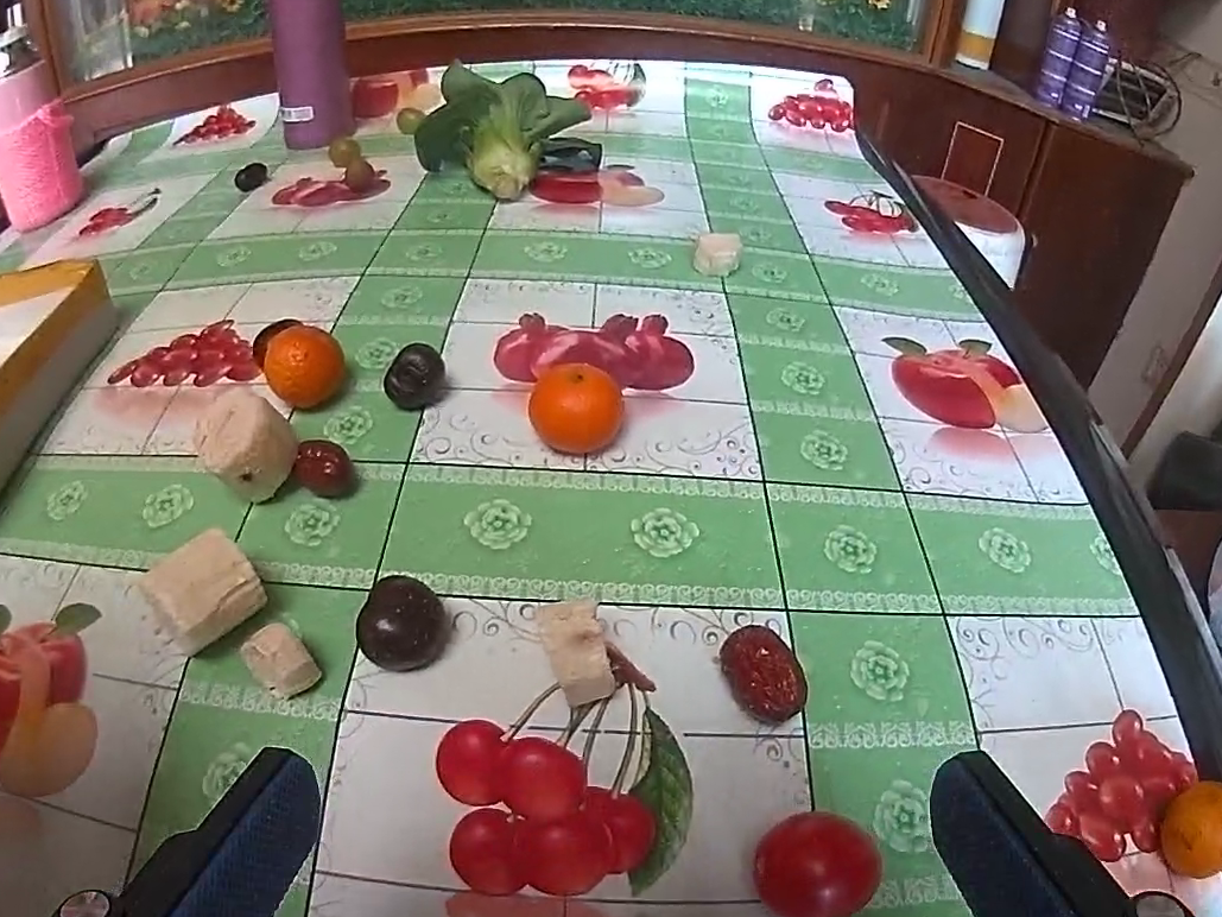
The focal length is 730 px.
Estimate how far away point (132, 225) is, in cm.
41.6
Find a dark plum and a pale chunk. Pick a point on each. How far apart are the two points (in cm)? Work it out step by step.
Dark plum: at (404, 621), depth ≈ 19.9 cm
Pale chunk: at (572, 653), depth ≈ 18.7 cm
Offset across the image ≈ 4.9 cm
Depth offset = 19.9 - 18.7 = 1.2 cm
Total distance = √(offset across the image² + depth offset²) = √(4.9² + 1.2²) = 5.0 cm
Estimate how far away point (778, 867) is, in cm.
16.4
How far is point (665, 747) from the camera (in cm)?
19.7
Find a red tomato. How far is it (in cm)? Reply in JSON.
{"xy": [815, 867], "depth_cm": 15.9}
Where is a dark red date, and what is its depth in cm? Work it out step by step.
Pixel: (763, 674)
Edge pixels: (737, 628), (789, 720)
Apparent span = √((789 - 737)² + (720 - 628)²) = 106 px
Real span ≈ 3.0 cm
Depth = focal length × real span / apparent span = 730 × 3.0 / 106 = 20.7 cm
